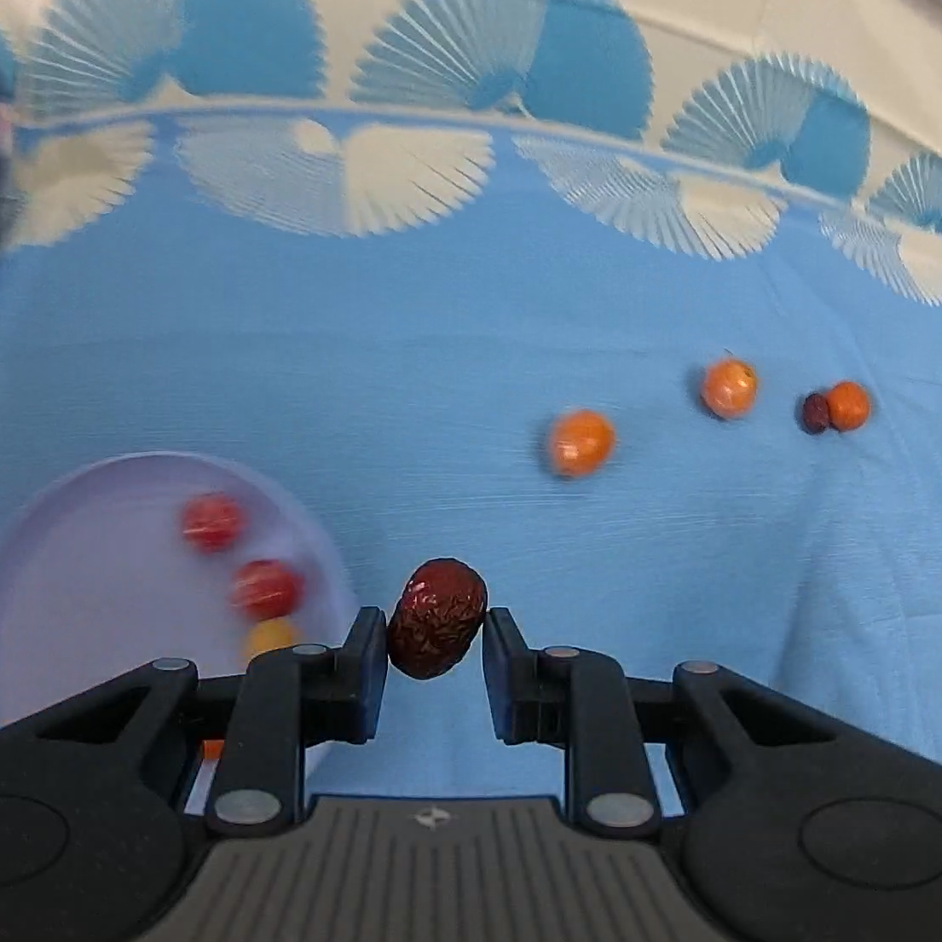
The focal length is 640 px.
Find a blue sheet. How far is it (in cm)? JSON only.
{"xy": [870, 570], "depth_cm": 35.0}
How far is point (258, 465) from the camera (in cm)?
34.8
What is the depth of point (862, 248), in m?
0.54
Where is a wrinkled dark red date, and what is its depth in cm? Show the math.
Pixel: (439, 609)
Endpoints: (398, 602), (473, 637)
Size in pixels = sqrt((473 - 398)^2 + (637 - 602)^2) = 83 px
Actual size ≈ 1.9 cm
Depth = focal length * actual size / size in pixels = 640 * 1.9 / 83 = 14.7 cm
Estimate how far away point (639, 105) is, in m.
0.51
